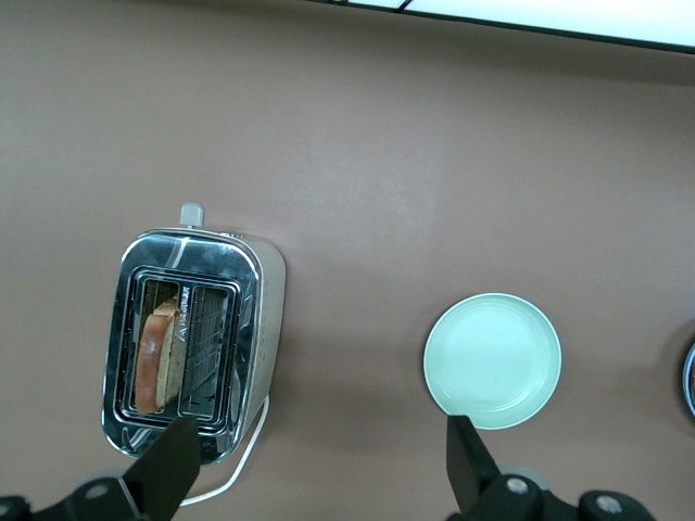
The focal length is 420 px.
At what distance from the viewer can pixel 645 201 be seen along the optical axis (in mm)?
615

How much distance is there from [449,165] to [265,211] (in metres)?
0.276

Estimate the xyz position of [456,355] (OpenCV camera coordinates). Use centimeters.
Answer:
(15.5, 13.3, 61.7)

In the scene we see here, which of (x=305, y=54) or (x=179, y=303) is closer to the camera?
(x=179, y=303)

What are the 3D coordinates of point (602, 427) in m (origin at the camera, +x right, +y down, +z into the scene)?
(0.378, 0.244, 0.628)

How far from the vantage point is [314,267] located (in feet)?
2.029

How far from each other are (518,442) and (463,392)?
0.117 meters

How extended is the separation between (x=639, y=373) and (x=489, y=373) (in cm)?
22.8

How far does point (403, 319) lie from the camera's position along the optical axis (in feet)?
2.039

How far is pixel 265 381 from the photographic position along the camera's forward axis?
1.821ft

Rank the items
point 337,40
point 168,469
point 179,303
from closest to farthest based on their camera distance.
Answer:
point 168,469 → point 179,303 → point 337,40

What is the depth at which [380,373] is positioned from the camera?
624mm

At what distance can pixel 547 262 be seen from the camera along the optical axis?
24.34 inches

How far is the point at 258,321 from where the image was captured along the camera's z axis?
446 millimetres

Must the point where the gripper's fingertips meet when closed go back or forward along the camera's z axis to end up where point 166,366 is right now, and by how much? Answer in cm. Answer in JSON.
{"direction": "forward", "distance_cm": 25.5}

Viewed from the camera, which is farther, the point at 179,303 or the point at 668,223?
the point at 668,223

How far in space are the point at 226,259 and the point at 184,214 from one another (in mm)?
94

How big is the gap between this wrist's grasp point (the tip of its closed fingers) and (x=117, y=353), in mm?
359

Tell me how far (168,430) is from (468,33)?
0.652m

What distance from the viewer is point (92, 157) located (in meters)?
0.611

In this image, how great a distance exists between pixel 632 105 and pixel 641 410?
0.453 metres

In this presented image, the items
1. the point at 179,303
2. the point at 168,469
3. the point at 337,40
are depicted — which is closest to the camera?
the point at 168,469

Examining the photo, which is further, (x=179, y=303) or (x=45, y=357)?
(x=45, y=357)

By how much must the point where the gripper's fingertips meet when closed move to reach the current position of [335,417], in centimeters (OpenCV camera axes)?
(-1.4, 16.5, 46.2)

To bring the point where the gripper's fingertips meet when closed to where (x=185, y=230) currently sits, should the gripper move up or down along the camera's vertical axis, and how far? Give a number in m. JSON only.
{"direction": "up", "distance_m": 0.098}

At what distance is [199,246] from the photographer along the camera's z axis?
1.416 ft

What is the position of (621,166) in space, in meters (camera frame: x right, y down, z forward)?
(0.398, -0.145, 0.613)
